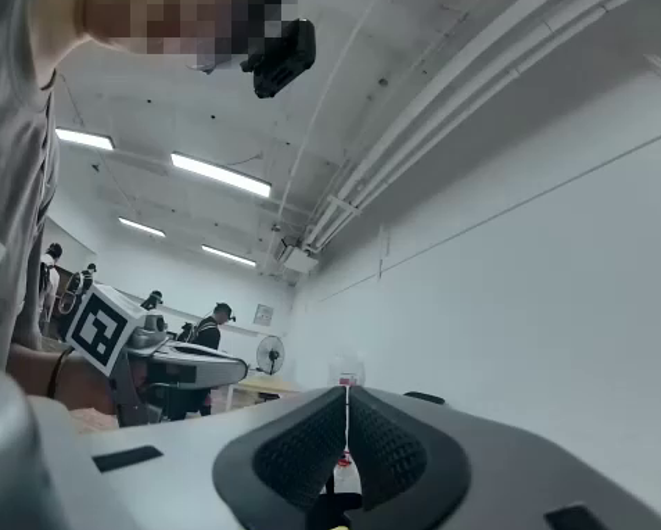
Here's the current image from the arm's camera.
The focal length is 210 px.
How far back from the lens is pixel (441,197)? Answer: Roughly 1490 millimeters from the viewpoint.
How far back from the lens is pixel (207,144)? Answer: Roughly 2721 millimeters from the viewpoint.
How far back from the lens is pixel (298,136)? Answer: Roughly 2479 millimeters from the viewpoint.
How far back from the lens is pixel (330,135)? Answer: Roughly 2440 millimeters from the viewpoint.
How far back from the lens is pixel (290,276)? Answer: Roughly 5870 millimeters from the viewpoint.
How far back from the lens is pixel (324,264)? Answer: Roughly 4003 millimeters from the viewpoint.
